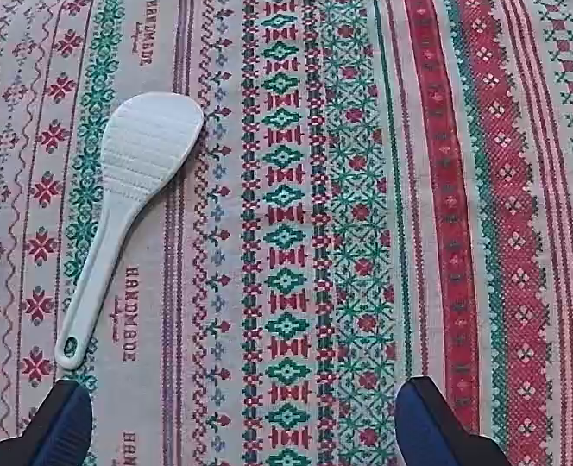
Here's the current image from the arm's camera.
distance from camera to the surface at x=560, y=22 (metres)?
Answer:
0.221 metres
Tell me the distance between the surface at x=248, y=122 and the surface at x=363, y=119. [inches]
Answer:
2.0 inches
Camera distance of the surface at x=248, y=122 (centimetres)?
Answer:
23.5 centimetres
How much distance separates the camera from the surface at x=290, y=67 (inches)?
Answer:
9.4 inches
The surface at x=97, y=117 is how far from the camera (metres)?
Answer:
0.249 metres
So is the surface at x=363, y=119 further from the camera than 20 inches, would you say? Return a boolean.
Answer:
false
